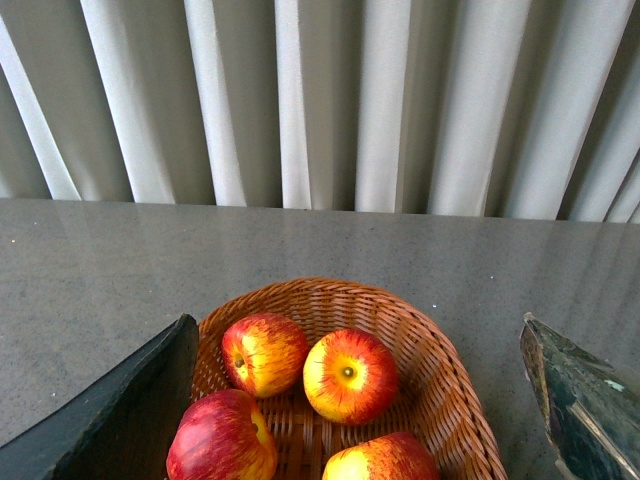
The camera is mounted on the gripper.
Operator: What's the camera's distance to pixel (x=267, y=83)? Tell me briefly.
Robot: The distance between the lens and pixel (x=267, y=83) is 620 mm.
Operator: How do pixel (x=618, y=306) and pixel (x=240, y=328) compare, which is closer to the camera? Tell me briefly.
Robot: In the depth comparison of pixel (x=618, y=306) and pixel (x=240, y=328), the closer one is pixel (x=240, y=328).
Operator: Say how far pixel (x=545, y=281) is from pixel (x=436, y=319). Tell me briefly.
Robot: distance from pixel (x=545, y=281) to pixel (x=436, y=319) is roughly 177 mm
Operator: From where this photo was taken, how far away is pixel (x=527, y=221)? Tell me briefly.
Robot: The camera is separated from pixel (x=527, y=221) by 661 mm.
Operator: Let me know the depth of pixel (x=436, y=319). Tell me briefly.
Robot: From the lens, pixel (x=436, y=319) is about 461 mm away.
